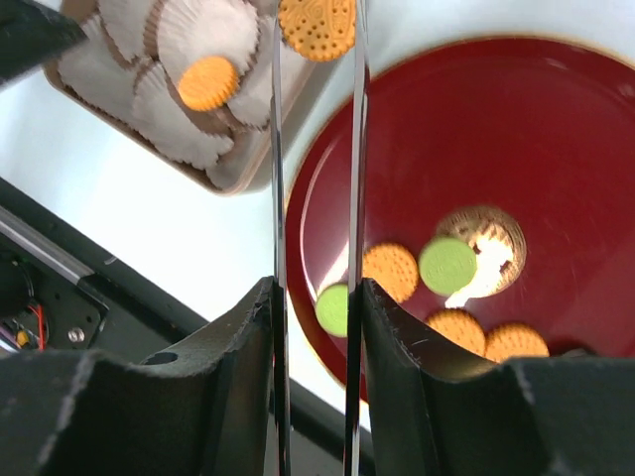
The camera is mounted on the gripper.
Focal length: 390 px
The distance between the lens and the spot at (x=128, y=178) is 0.353 metres.
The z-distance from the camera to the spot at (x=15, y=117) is 0.365 metres.
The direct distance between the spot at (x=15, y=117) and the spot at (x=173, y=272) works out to 0.212 metres.
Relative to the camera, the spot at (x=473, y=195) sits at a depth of 0.292 metres.
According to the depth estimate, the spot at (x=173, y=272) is 0.360 metres from the camera.
